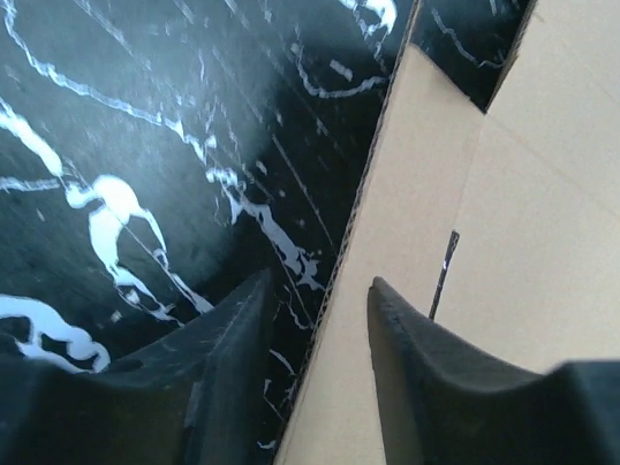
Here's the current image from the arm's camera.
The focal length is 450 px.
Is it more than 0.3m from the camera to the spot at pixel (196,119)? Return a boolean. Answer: False
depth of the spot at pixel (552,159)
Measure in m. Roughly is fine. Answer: 0.25
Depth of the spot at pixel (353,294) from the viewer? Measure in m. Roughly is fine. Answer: 0.18
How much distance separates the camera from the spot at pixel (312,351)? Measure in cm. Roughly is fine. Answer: 17
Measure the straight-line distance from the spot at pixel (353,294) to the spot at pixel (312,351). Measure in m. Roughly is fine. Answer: 0.03
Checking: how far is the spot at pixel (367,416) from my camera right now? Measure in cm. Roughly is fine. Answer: 19
